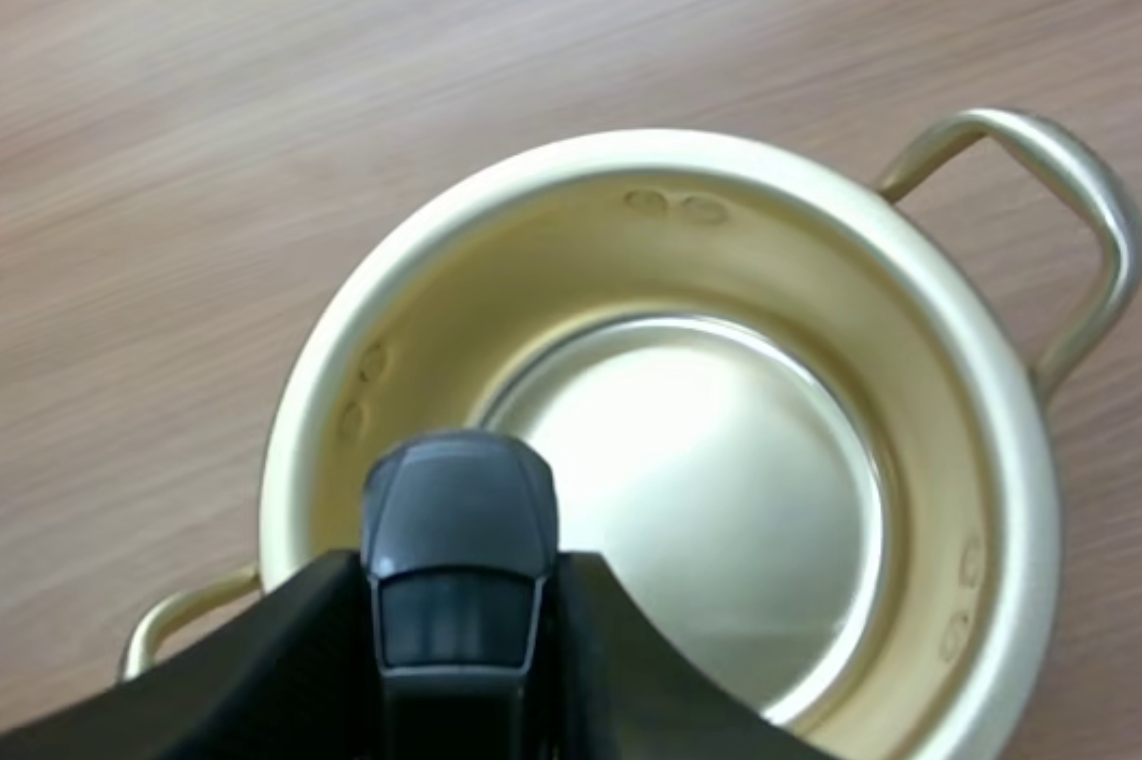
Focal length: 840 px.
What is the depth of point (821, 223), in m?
0.184
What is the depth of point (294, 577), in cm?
10.5
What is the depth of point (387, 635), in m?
0.102
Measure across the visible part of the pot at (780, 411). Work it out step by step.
Actual size ≈ 16.1 cm
Edge pixels: (303, 349), (1053, 471)
Apparent size = √((1053 - 303)² + (471 - 349)²) = 760 px
